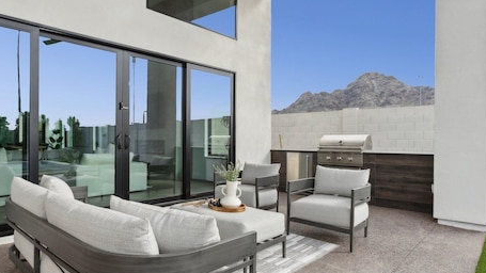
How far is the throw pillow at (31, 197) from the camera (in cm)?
203.5
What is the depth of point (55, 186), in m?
2.432
